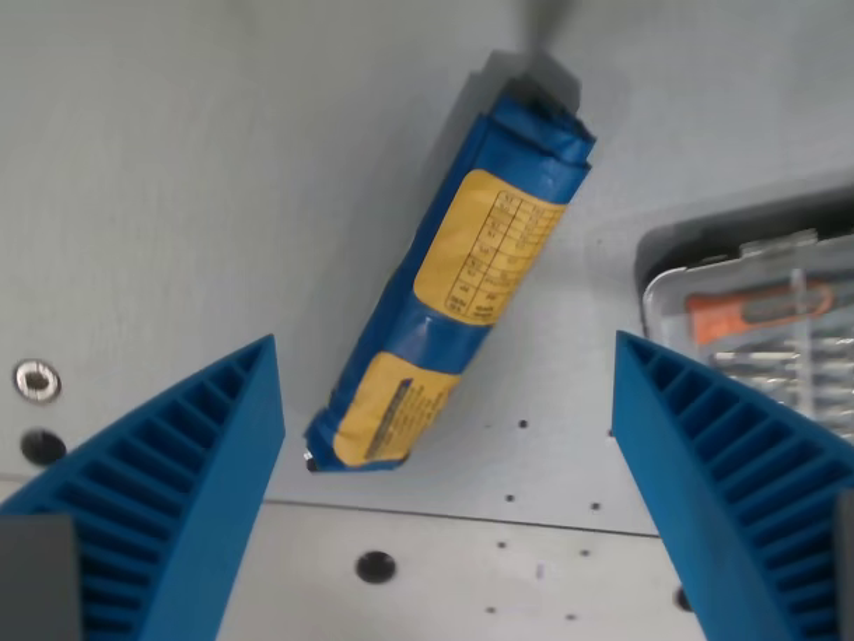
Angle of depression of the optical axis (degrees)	65
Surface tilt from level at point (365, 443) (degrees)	5
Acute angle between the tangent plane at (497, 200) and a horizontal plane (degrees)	21
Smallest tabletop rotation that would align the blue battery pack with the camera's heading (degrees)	27
